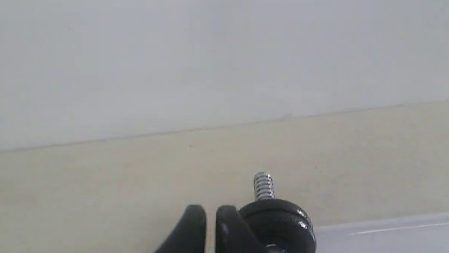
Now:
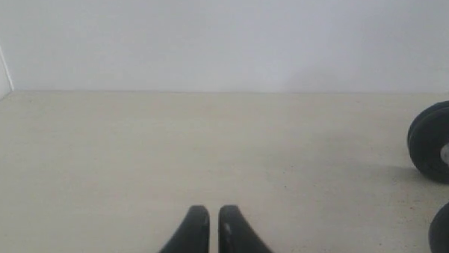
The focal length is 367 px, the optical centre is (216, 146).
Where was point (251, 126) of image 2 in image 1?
[53, 237]
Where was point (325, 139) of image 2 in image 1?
[143, 245]
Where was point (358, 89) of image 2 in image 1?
[185, 140]
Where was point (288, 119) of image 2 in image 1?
[103, 212]
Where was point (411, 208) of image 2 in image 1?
out of view
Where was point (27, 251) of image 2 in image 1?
out of view
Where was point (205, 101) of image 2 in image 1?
out of view
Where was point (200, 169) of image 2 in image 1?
out of view
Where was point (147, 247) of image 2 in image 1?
out of view
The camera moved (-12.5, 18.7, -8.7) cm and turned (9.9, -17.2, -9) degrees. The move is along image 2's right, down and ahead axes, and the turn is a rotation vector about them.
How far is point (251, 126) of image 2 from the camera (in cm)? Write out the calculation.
In image 1: (53, 237)
Lens distortion: small
Without the rotation = (53, 237) rotated by (-9.9, 17.2, 9) degrees = (151, 279)
Parallax in y = 279 - 126 = 153 px
Pixels from centre = 279 - 146 = 133 px
Depth = (focal length · move down - pixels from centre · move ahead) / parallax = (367 · 18.7 - 133 · (-8.7)) / 153 = (6862.9 - (-1157.1)) / 153 = 8020 / 153 = 52.4 cm
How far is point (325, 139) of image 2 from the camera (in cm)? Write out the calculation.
In image 1: (143, 245)
Lens distortion: small
Without the rotation = (143, 245) rotated by (-9.9, 17.2, 9) degrees = (233, 310)
Parallax in y = 310 - 139 = 171 px
Pixels from centre = 310 - 146 = 164 px
Depth = (focal length · move down - pixels from centre · move ahead) / parallax = (367 · 18.7 - 164 · (-8.7)) / 171 = (6862.9 - (-1426.8)) / 171 = 8289.7 / 171 = 48.5 cm
